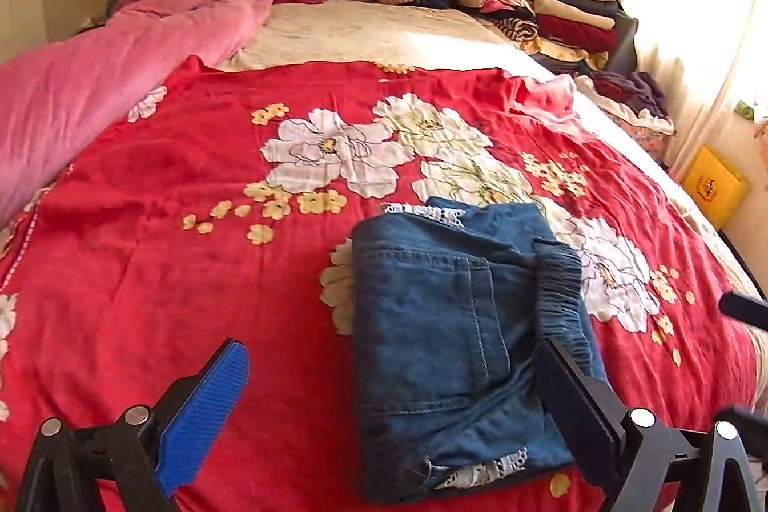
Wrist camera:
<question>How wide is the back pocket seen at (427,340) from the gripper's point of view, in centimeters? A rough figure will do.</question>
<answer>about 9 cm</answer>
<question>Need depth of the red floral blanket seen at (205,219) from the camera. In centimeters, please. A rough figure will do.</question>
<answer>about 30 cm</answer>
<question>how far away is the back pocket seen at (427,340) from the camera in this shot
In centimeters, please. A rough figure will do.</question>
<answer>about 19 cm</answer>
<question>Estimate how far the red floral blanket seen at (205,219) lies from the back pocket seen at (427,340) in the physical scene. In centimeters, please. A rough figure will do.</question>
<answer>about 23 cm</answer>
